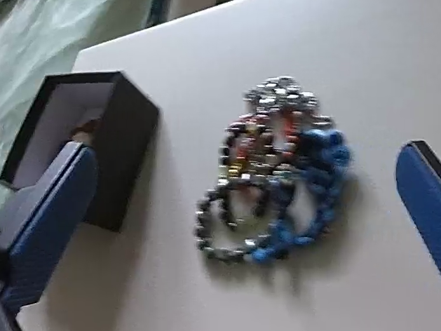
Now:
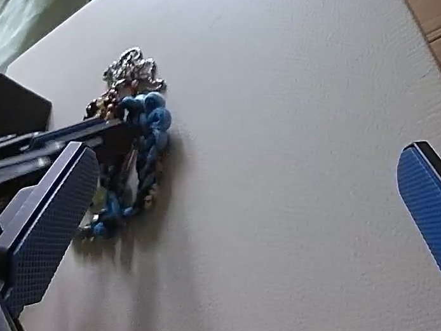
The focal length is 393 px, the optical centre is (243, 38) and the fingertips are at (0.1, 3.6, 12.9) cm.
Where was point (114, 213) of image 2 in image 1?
[286, 241]
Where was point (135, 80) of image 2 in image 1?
[298, 111]
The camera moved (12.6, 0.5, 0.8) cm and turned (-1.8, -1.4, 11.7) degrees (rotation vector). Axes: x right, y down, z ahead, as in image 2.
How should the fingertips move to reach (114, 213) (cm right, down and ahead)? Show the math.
Match in image 1: (286, 241)
Lens distortion: too large to triangulate
Estimated depth ≈ 20.0 cm
Right of the camera ≈ -7.4 cm
Down from the camera ≈ 10.0 cm
From the fingertips = (right, down, depth) - fingertips = (-7.4, 10.0, 20.0) - (0.1, 3.6, 12.9) = (-7.5, 6.4, 7.1) cm
Would closing now pinch that exact spot? no
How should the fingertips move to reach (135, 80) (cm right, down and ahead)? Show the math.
Match in image 1: (298, 111)
Lens distortion: small
Without the rotation = (298, 111) rotated by (1.8, 1.4, -11.7) degrees = (320, 85)
Shift in x = 320 - 135 = 185 px
Pixels from centre = 320 - 243 = 77 px
Depth = (focal length × move right - pixels from centre × move ahead) / shift = (393 × 12.6 - 77 × 0.8) / 185 = (4951.8 - 61.6) / 185 = 4890.2 / 185 = 26.4 cm
Right of the camera ≈ -7.5 cm
Down from the camera ≈ 2.9 cm
From the fingertips = (right, down, depth) - fingertips = (-7.5, 2.9, 26.4) - (0.1, 3.6, 12.9) = (-7.6, -0.7, 13.5) cm
Would closing now pinch that exact spot? no
